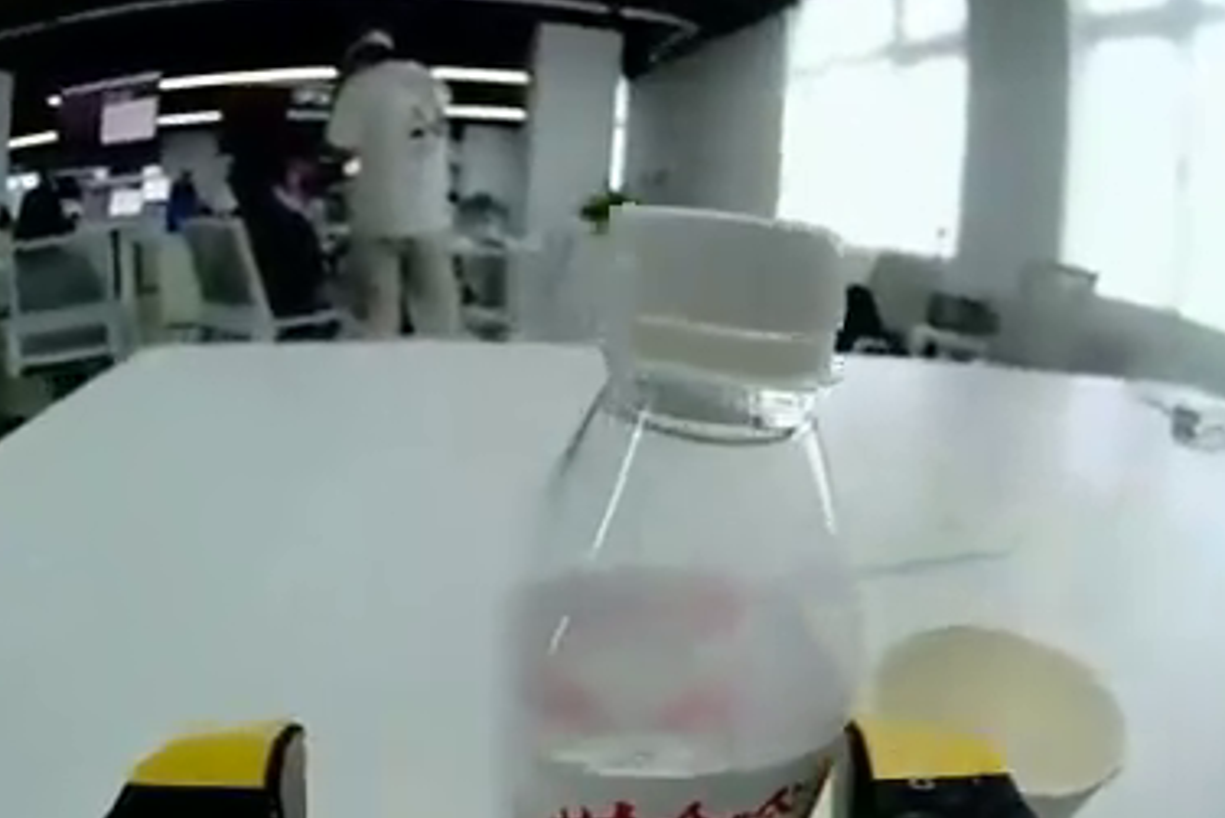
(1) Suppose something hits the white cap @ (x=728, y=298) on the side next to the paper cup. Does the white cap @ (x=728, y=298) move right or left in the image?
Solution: Left
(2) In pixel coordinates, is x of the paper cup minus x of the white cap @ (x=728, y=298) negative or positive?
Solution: Positive
